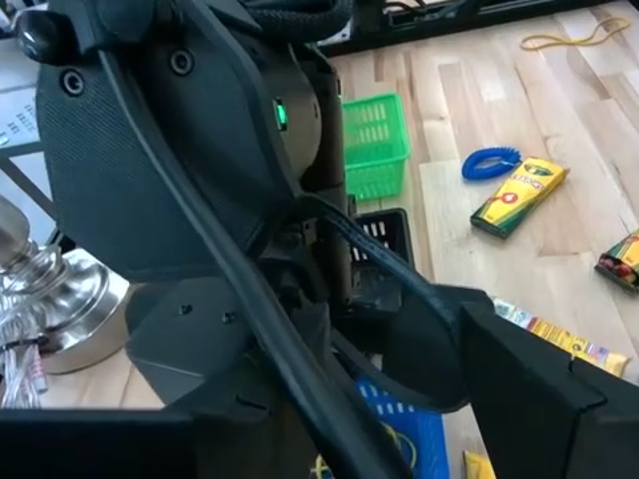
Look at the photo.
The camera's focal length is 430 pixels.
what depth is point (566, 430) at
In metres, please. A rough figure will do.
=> 0.06
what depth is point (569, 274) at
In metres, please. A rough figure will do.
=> 0.33
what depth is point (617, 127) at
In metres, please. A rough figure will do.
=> 0.42
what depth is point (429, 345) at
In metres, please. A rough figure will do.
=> 0.17
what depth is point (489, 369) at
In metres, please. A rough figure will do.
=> 0.08
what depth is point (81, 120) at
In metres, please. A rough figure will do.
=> 0.11
